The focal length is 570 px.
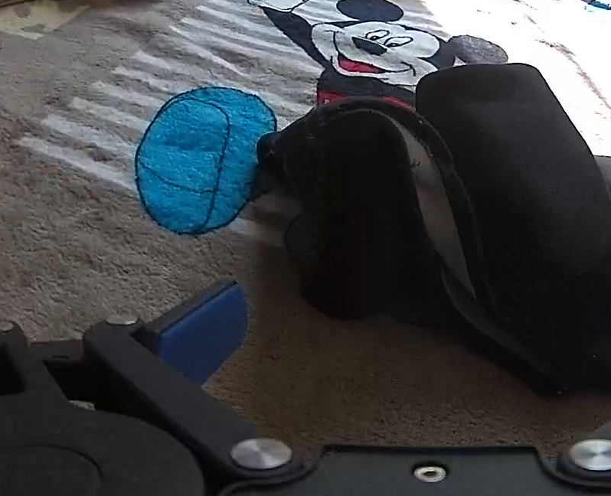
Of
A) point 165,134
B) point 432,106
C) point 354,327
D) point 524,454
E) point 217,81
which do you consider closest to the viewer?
point 524,454

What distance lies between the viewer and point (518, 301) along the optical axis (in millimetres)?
233

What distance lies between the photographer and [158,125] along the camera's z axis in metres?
0.324

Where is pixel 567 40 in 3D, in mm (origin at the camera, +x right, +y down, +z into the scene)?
(265, -210, 512)

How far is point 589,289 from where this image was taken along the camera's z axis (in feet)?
0.759

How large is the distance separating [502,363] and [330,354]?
7.6cm

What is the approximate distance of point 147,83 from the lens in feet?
1.155

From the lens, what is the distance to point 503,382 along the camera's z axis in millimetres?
235

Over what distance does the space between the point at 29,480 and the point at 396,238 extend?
7.27 inches

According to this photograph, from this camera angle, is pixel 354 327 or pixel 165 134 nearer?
pixel 354 327

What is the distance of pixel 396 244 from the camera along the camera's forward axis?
0.228m

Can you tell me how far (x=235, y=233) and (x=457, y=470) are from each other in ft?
0.729

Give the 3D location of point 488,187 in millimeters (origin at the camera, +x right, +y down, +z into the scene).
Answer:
(79, -26, 239)

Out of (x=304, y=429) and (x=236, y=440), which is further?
(x=304, y=429)

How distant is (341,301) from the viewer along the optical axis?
0.796 ft

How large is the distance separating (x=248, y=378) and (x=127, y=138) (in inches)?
6.36

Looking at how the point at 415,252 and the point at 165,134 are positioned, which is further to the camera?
the point at 165,134

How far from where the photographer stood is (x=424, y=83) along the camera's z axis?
0.958 ft

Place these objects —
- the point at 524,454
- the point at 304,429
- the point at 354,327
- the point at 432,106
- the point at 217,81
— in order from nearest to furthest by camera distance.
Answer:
1. the point at 524,454
2. the point at 304,429
3. the point at 354,327
4. the point at 432,106
5. the point at 217,81

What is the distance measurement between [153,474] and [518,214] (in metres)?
0.207

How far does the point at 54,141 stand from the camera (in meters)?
0.301

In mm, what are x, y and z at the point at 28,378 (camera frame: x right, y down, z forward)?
(-46, 22, 84)

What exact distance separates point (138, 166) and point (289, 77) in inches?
5.41
